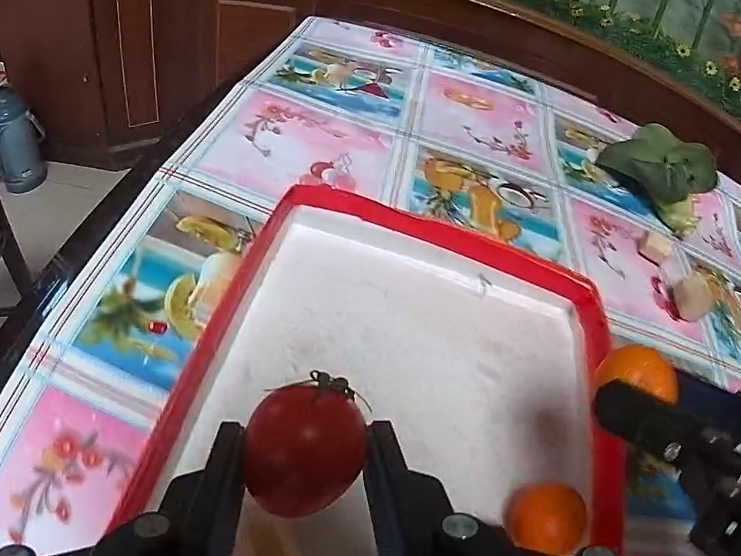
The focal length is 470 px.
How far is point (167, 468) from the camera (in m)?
0.179
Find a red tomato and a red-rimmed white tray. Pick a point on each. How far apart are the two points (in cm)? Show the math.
Red tomato: at (306, 449), depth: about 9.9 cm
Red-rimmed white tray: at (434, 315), depth: about 25.4 cm
Offset in the image plane: about 7.7 cm
Depth offset = 25.4 - 9.9 = 15.5 cm
Straight-line distance = sqrt(offset in the image plane^2 + depth offset^2) = sqrt(7.7^2 + 15.5^2) = 17.3 cm
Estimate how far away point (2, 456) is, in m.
0.169
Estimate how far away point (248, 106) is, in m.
0.352
